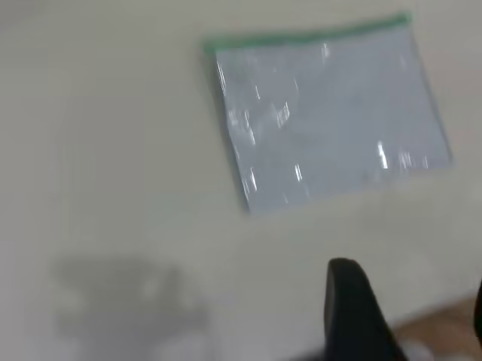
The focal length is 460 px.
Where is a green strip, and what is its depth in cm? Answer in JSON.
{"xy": [223, 43], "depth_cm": 63.4}
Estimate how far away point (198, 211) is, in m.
0.59
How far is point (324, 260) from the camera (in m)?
0.61
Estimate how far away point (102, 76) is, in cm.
59.2
